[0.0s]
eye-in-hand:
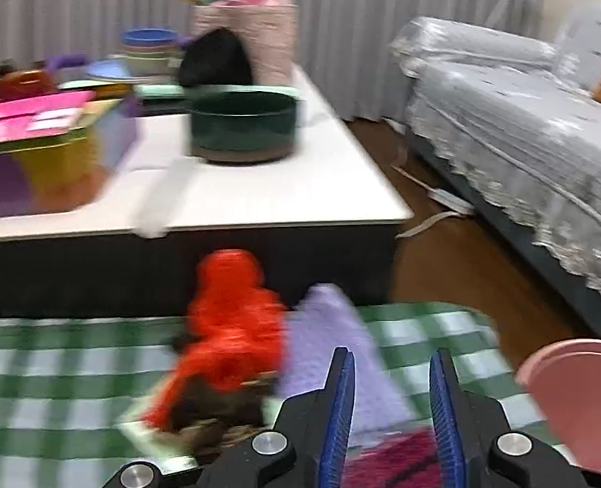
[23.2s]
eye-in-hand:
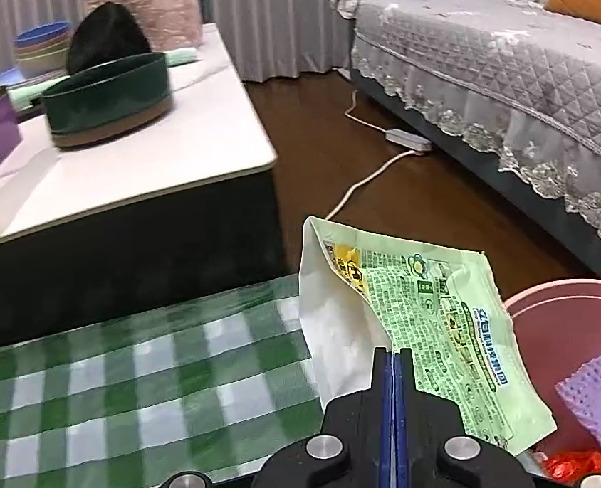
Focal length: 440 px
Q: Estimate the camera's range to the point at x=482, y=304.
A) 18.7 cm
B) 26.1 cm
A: A) 18.7 cm
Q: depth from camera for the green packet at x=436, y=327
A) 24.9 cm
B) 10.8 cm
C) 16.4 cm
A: C) 16.4 cm
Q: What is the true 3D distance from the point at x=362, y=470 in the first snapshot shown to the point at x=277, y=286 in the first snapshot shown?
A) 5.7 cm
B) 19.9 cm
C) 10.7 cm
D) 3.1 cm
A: B) 19.9 cm
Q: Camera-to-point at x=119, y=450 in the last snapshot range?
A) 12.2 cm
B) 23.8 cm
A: B) 23.8 cm
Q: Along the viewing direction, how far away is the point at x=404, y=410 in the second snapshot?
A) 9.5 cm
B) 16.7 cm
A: A) 9.5 cm
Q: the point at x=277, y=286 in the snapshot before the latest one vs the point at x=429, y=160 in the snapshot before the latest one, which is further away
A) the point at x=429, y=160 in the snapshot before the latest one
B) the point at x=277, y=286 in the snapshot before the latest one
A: A) the point at x=429, y=160 in the snapshot before the latest one
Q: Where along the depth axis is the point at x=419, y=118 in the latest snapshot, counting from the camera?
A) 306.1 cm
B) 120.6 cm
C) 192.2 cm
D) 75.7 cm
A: B) 120.6 cm
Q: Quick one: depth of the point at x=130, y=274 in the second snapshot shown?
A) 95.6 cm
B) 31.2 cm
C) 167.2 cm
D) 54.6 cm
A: B) 31.2 cm
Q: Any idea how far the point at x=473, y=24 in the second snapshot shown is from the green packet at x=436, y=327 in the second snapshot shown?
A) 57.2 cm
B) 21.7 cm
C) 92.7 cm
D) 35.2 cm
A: C) 92.7 cm
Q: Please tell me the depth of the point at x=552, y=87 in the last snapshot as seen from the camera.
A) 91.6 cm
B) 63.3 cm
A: B) 63.3 cm
